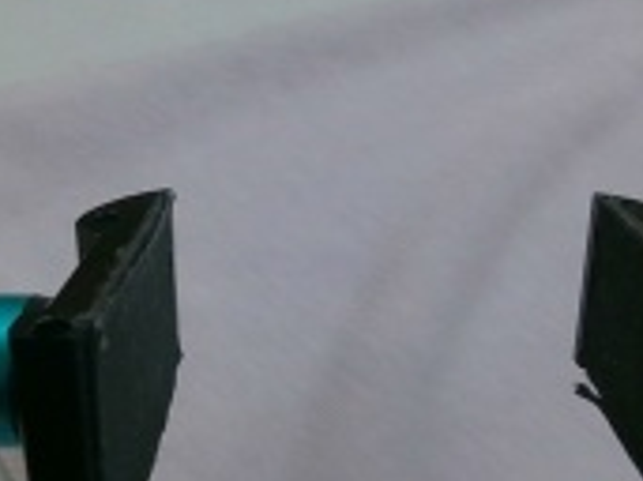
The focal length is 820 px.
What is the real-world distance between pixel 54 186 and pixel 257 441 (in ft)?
0.279

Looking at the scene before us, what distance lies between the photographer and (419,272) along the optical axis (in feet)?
0.716

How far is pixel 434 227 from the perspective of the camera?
0.231 metres

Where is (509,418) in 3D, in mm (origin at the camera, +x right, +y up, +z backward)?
(44, -42, -194)

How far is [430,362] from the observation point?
0.200 meters

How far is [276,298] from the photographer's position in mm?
200

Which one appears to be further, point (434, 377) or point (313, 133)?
point (313, 133)

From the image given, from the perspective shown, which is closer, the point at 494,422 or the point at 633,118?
the point at 494,422

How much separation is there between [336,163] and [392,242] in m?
0.031

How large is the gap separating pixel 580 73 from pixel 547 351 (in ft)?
0.457

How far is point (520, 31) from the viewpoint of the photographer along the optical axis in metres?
0.317

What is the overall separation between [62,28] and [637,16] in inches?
9.53

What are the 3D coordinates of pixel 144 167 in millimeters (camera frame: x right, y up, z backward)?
(-48, 20, -218)

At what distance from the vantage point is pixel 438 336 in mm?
206

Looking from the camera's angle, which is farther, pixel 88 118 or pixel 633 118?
pixel 633 118

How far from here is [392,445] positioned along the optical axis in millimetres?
182

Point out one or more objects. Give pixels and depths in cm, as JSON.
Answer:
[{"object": "towel", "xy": [404, 140], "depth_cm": 25.3}]

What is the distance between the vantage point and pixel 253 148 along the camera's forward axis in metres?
0.234
